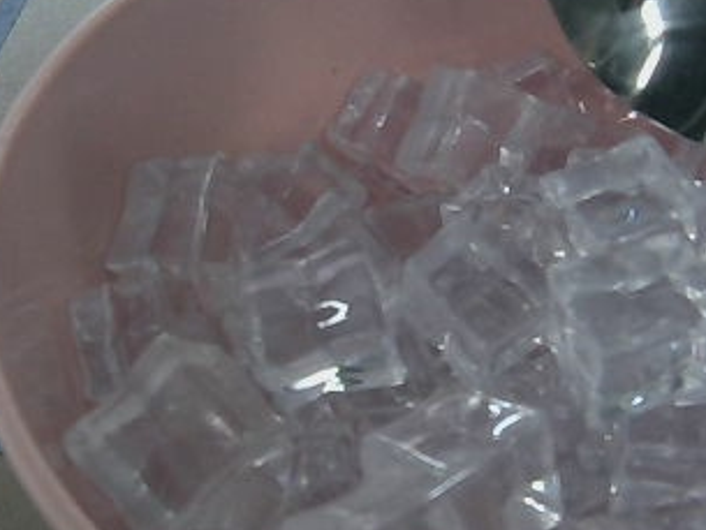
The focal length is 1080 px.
Give the depth of the ice located at [521, 413] relative to the camera. Round it. -> 17 cm
Is it the case that the point at [258, 216] is closer to the camera than the point at [283, 378]? -> no
Of the two, the point at [267, 482] and the point at [651, 237], which is closest to the camera? -> the point at [267, 482]
